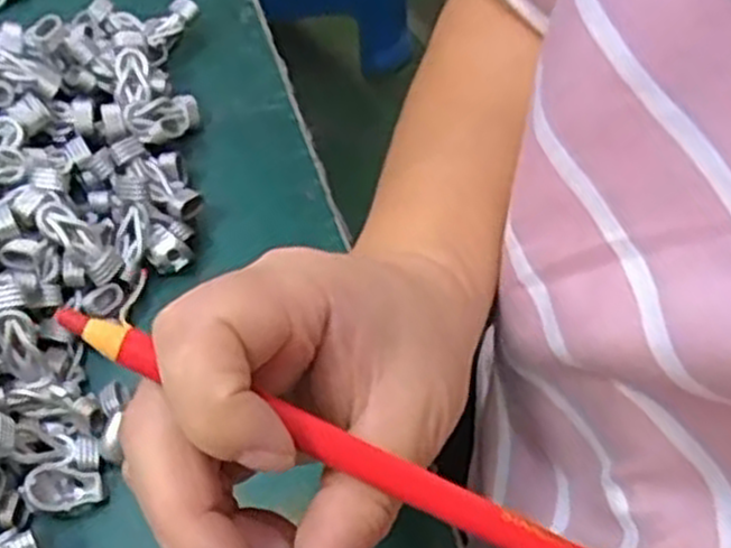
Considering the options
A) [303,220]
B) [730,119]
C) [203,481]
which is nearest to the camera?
[203,481]

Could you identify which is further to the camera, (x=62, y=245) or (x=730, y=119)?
(x=62, y=245)

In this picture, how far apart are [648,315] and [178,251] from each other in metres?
0.202

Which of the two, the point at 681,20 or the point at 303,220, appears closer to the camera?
the point at 681,20

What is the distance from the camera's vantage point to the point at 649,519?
244mm

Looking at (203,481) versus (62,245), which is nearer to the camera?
(203,481)

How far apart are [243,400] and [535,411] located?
146mm

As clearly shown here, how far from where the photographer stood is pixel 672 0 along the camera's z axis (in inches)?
8.95

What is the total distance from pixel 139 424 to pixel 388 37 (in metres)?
1.297

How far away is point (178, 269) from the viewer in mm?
372

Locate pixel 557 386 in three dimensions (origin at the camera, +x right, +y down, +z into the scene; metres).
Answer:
(0.059, 0.036, 0.275)

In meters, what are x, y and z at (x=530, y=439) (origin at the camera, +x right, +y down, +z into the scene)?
(0.058, 0.059, 0.310)

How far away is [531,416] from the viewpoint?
0.304m

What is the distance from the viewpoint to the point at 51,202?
34.6 centimetres

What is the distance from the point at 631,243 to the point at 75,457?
20.8 cm

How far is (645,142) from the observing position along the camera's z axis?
241 mm

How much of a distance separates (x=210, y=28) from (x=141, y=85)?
6.8 centimetres

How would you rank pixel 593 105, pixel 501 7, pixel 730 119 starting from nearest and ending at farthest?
pixel 730 119 → pixel 593 105 → pixel 501 7

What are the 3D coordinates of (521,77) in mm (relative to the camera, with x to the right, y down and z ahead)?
(52, -65, 322)

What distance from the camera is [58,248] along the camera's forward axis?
34.6 centimetres

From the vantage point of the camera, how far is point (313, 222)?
0.390 metres

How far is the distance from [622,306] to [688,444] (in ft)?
0.134

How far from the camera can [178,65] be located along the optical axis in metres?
0.452
